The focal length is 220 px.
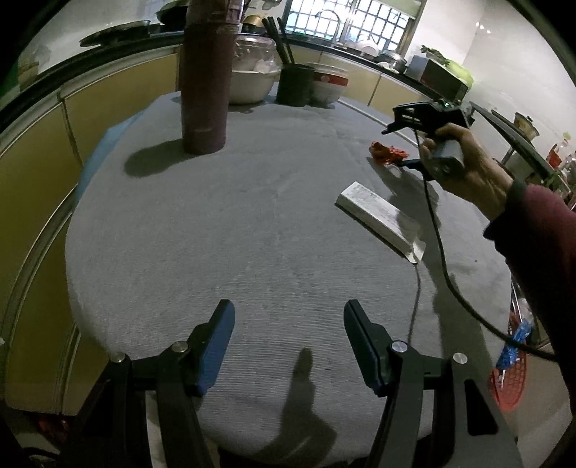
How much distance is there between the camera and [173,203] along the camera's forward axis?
0.679 feet

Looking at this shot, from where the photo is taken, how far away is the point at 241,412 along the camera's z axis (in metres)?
0.117

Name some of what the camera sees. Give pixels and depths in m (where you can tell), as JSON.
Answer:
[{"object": "tall maroon flask", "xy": [205, 83], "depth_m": 0.188}, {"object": "red basket", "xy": [511, 389]}, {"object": "black chopstick holder", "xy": [295, 85], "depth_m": 0.408}, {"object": "grey table", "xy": [216, 234], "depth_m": 0.196}, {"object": "wrapper", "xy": [387, 153], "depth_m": 0.356}, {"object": "flat white box", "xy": [378, 216], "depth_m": 0.239}]

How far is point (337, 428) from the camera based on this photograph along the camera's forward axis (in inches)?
4.69

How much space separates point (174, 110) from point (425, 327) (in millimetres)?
541

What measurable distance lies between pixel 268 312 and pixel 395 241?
6.54 inches

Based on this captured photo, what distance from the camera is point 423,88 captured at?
1091mm

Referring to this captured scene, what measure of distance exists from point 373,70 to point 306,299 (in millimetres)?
1637

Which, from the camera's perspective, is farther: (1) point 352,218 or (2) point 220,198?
(1) point 352,218

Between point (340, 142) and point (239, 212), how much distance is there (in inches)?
10.37

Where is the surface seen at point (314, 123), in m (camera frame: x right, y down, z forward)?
(0.055, -0.252, 0.399)

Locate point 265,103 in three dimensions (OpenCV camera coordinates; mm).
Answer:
(-50, -325, 425)

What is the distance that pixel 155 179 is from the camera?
8.72 inches

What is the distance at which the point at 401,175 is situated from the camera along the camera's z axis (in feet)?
1.152

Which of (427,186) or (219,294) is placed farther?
(427,186)

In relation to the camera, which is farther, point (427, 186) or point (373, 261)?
point (427, 186)

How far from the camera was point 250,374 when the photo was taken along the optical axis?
0.442 feet

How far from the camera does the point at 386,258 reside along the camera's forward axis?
224mm
